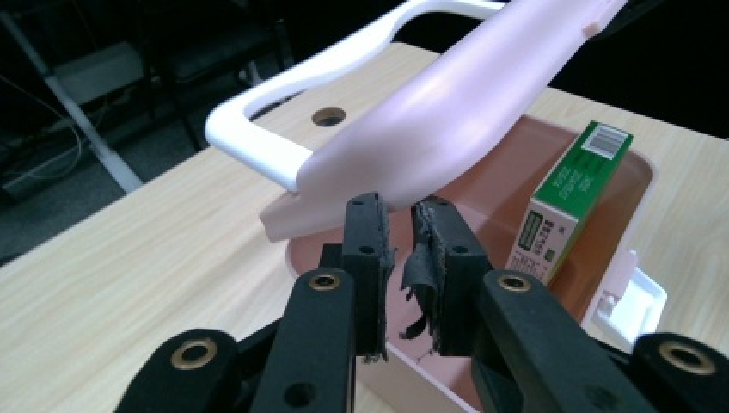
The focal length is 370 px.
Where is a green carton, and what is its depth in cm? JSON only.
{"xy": [569, 202], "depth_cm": 20.8}
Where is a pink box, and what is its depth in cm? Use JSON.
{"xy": [642, 183], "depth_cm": 24.8}
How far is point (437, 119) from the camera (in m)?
0.11
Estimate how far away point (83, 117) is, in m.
1.40
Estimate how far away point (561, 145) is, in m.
0.29
